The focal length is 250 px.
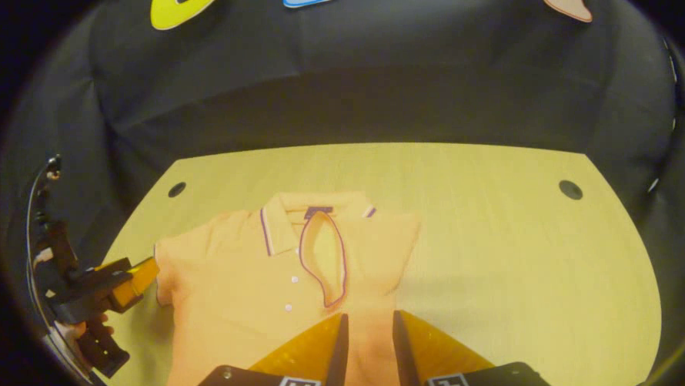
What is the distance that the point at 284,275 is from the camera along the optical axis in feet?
0.963

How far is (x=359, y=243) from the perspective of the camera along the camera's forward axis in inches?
12.26

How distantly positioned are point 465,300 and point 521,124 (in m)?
0.439

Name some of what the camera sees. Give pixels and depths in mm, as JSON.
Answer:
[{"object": "orange polo shirt", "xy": [243, 289], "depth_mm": 280}]

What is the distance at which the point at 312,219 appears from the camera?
0.321m

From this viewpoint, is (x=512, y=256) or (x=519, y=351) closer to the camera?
(x=519, y=351)

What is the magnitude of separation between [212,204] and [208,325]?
27.9 centimetres

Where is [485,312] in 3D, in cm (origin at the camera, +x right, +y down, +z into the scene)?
(15.5, 14.8, 20.8)

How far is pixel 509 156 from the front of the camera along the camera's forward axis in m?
0.429

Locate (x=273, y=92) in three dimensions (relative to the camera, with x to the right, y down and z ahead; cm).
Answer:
(-14.9, -24.1, 47.0)

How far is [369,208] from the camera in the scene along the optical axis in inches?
14.38

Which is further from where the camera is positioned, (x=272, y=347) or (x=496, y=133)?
(x=496, y=133)

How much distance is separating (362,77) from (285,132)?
0.230m

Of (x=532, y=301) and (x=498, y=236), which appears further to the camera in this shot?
(x=498, y=236)

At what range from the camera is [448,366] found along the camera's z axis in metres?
0.069

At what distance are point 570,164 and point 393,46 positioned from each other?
18.79 inches

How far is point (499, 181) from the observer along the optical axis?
376mm

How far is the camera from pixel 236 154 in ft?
1.980
